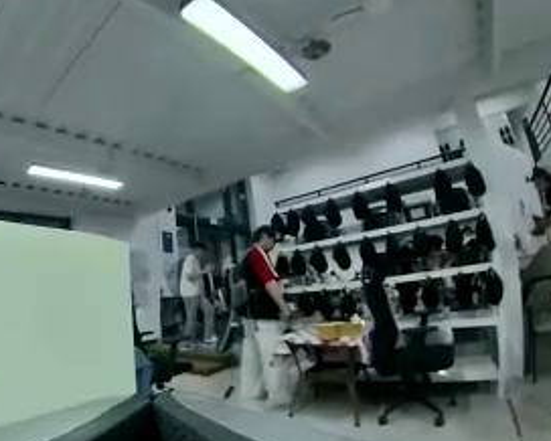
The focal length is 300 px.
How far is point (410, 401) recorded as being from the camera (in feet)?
7.566

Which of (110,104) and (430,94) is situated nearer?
(110,104)

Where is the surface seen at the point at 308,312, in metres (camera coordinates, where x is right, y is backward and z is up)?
(0.347, -2.998, -0.876)

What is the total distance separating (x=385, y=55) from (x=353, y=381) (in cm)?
270.4

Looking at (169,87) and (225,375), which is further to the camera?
(225,375)

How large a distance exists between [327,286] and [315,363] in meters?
0.702

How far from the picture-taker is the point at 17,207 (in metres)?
3.509

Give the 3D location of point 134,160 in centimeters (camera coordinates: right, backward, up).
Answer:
(-172.5, -356.3, 79.2)

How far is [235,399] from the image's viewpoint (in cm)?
258.3

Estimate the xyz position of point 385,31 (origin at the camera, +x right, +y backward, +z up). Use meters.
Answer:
(0.990, -2.459, 1.528)

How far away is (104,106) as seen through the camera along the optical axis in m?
2.507

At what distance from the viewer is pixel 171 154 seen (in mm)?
3785

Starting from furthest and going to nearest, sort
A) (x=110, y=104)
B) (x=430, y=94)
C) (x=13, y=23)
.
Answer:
(x=430, y=94), (x=110, y=104), (x=13, y=23)

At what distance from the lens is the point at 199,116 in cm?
312.3

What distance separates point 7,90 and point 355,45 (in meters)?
2.998

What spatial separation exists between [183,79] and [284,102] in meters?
0.948

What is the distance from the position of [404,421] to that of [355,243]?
151.5cm

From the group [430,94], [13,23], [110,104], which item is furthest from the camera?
[430,94]

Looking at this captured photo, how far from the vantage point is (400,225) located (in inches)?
108.79

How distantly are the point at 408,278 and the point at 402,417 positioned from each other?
42.97 inches

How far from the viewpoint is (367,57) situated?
2.763 metres

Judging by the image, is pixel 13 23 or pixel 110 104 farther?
pixel 110 104

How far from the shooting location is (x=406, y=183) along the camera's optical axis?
2828 millimetres
